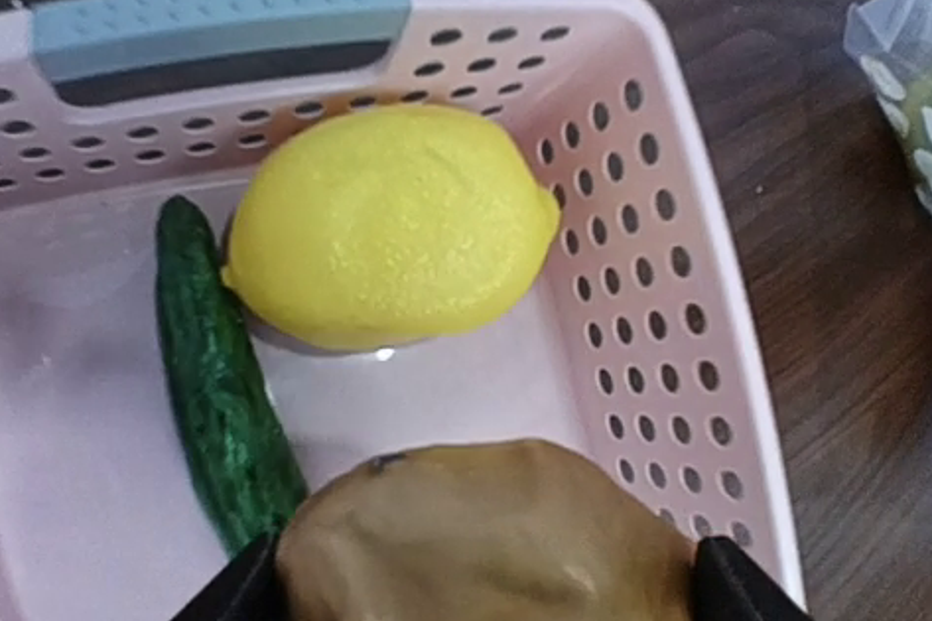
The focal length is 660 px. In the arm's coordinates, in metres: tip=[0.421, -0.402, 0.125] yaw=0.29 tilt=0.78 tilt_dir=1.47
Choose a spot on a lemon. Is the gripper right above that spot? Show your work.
Lemon: pixel (397, 225)
Going straight down, the gripper lands at: (492, 575)
Gap right in the picture ≈ -0.007 m
Gap up in the picture ≈ 0.067 m
Picture right, in the arm's axes = (cos(yaw), sin(yaw)) = (cos(0.29), sin(0.29)) = (0.958, 0.286)
Picture up, in the arm's axes = (-sin(yaw), cos(yaw)) = (-0.286, 0.958)
Move = gap right × picture right + gap up × picture up = -0.007 × (0.958, 0.286) + 0.067 × (-0.286, 0.958) = (-0.026, 0.062) m
New position = tip + move = (0.421, -0.402) + (-0.026, 0.062) = (0.395, -0.340) m
Length of the move = √((-0.026)² + 0.062²) = 0.067 m
Lined up (within 0.02 m)? 0.067 ≥ 0.02, so no
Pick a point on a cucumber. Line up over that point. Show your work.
Cucumber: pixel (247, 478)
Going straight down, the gripper lands at: (492, 575)
Gap right in the picture ≈ -0.036 m
Gap up in the picture ≈ 0.008 m
Picture right, in the arm's axes = (cos(yaw), sin(yaw)) = (cos(0.29), sin(0.29)) = (0.958, 0.286)
Picture up, in the arm's axes = (-sin(yaw), cos(yaw)) = (-0.286, 0.958)
Move = gap right × picture right + gap up × picture up = -0.036 × (0.958, 0.286) + 0.008 × (-0.286, 0.958) = (-0.037, -0.003) m
New position = tip + move = (0.421, -0.402) + (-0.037, -0.003) = (0.384, -0.405) m
Length of the move = √((-0.037)² + (-0.003)²) = 0.037 m
Lined up before the move (within 0.02 m)? 0.037 ≥ 0.02, so no
